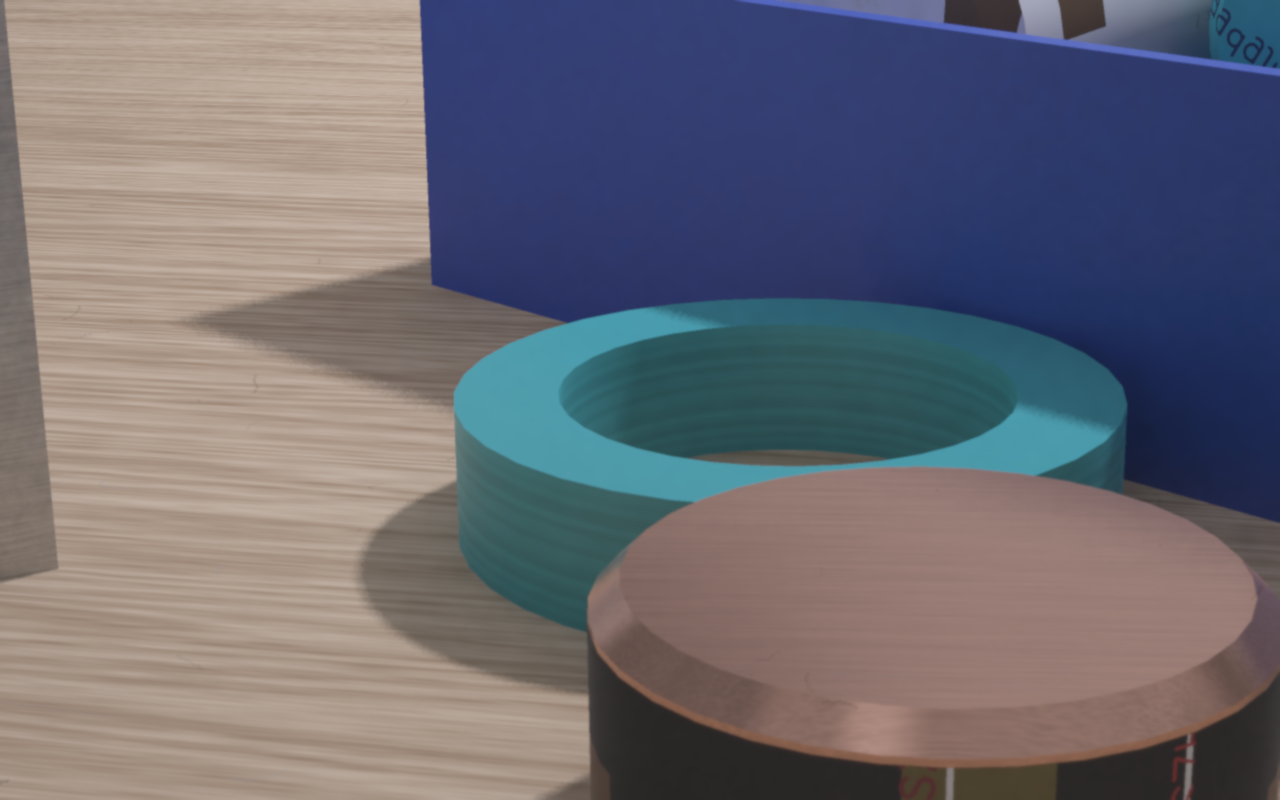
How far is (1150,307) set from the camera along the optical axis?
1.367 feet

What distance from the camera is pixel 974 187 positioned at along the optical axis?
438mm

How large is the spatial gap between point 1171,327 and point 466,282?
18.8 centimetres

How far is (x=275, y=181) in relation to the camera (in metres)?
0.662

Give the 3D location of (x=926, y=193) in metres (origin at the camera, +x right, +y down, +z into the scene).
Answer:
(0.053, -0.038, 0.447)

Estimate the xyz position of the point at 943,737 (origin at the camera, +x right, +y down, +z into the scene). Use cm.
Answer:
(3.2, 3.6, 25.9)

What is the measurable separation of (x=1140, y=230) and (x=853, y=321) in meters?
0.055

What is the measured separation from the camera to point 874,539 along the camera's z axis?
308 millimetres

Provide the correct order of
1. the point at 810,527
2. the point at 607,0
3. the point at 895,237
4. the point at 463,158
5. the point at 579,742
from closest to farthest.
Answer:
the point at 810,527
the point at 579,742
the point at 895,237
the point at 607,0
the point at 463,158

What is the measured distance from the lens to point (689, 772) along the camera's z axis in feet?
0.895

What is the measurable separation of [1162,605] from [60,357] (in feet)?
0.949

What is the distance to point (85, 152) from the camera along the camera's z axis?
701mm

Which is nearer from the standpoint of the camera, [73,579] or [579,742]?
[579,742]

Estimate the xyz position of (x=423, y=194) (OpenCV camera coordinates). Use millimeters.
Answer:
(-57, -54, 645)

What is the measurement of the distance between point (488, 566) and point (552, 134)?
0.156 metres

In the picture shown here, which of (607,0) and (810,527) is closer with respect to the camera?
(810,527)

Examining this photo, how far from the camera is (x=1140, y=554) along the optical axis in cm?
30.2

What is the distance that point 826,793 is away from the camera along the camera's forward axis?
0.263 m

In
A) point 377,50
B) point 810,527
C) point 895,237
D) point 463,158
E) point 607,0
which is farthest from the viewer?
point 377,50

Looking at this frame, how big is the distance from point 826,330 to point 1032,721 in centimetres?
18.4

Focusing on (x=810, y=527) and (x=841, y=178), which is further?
(x=841, y=178)

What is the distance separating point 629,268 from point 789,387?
0.077 metres

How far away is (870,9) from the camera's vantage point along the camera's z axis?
1.652 feet
